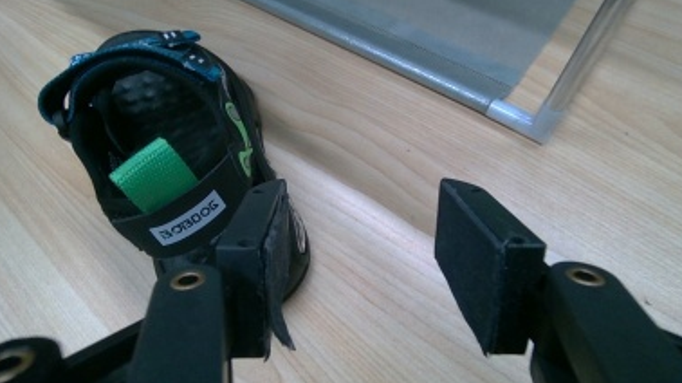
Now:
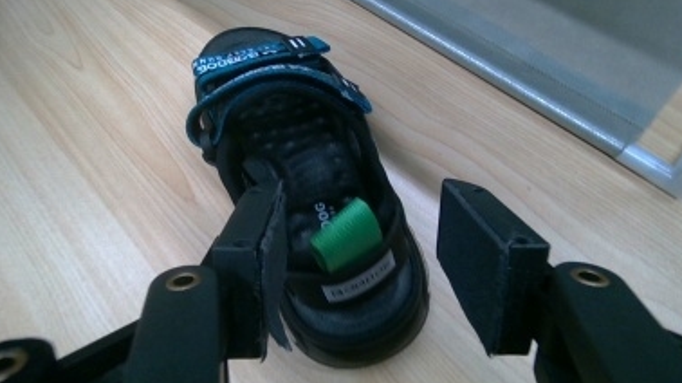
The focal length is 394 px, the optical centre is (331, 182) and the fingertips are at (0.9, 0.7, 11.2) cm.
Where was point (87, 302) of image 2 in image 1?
out of view
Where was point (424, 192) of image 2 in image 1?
[311, 164]
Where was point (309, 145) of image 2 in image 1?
[194, 130]
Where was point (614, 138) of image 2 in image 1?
[482, 95]
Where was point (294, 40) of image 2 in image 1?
[168, 34]
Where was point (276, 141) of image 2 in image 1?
[165, 130]
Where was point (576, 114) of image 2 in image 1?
[448, 79]
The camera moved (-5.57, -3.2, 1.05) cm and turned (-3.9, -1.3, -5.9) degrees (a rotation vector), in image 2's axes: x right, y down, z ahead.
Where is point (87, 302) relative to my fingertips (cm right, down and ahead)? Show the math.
Same point in image 1: out of view, so can't triangulate
Estimated depth ≈ 20.3 cm
Right of the camera ≈ -12.7 cm
Down from the camera ≈ 6.3 cm
Offset = (right, down, depth) − fingertips = (-12.7, 6.3, 20.3) − (0.9, 0.7, 11.2) = (-13.6, 5.6, 9.1) cm
Between the fingers? no
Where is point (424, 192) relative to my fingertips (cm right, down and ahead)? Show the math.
Same point in image 1: (311, 164)
Lens distortion: small
Corrected for the turn = (311, 164) rotated by (3.9, 1.3, 5.9) degrees = (323, 136)
Disparity in x = 323 − 424 = -101 px
Pixels from centre = 323 − 331 = -8 px
Depth = (focal length × move right − pixels from centre × move ahead) / disparity = (394 × (-5.57) − (-8) × 1.05) / (-101) = (-2194.58 − (-8.4)) / (-101) = -2186.18 / (-101) = 21.6 cm
Right of the camera = (x − centre x) × depth / focal length = (424 − 331) × 21.6 / 394 = 5.1 cm
Down from the camera = (y − centre y) × depth / focal length = (192 − 182) × 21.6 / 394 = 0.5 cm
Offset = (right, down, depth) − fingertips = (5.1, 0.5, 21.6) − (0.9, 0.7, 11.2) = (4.2, -0.2, 10.4) cm
Between the fingers? no
